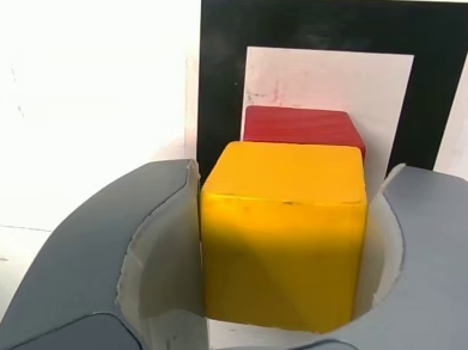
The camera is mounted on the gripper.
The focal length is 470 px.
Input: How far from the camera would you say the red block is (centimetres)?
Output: 16.4 centimeters
